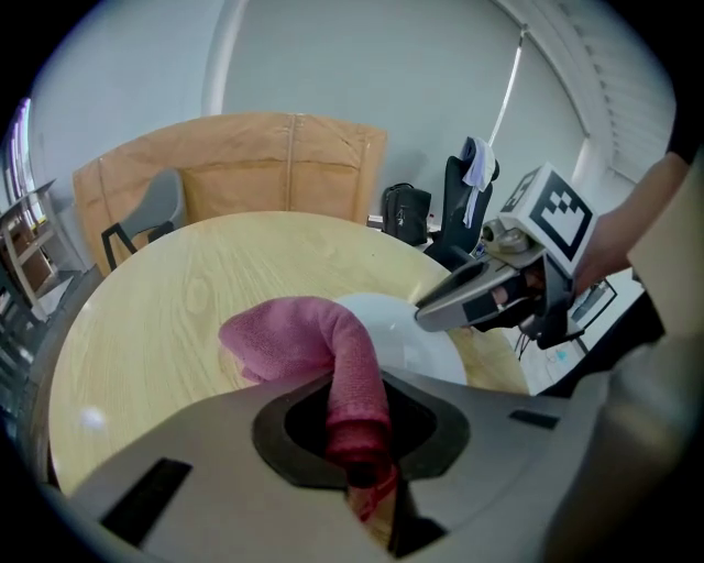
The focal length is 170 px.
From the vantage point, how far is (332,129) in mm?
554

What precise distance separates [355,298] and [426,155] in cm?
125.4

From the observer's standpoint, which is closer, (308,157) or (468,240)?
(308,157)

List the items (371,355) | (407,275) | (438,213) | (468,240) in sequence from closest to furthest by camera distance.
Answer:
1. (371,355)
2. (407,275)
3. (468,240)
4. (438,213)

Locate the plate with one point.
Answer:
(424, 346)

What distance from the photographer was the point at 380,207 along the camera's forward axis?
1112 millimetres

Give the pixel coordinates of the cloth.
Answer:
(320,346)

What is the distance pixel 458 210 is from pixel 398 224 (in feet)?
1.222

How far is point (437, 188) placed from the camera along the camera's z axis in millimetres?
1051

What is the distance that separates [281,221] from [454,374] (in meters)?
0.365

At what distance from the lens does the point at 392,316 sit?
173 mm

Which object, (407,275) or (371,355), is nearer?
(371,355)

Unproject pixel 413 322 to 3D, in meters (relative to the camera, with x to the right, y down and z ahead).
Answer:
(0.065, 0.043, 0.171)

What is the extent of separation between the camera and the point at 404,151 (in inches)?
34.76

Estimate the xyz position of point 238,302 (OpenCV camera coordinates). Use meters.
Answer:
(-0.116, 0.020, 0.146)

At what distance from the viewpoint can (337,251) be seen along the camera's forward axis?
266 millimetres

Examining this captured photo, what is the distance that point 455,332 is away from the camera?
187 millimetres

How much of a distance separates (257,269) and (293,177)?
67.6 centimetres

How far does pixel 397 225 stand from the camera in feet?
3.363
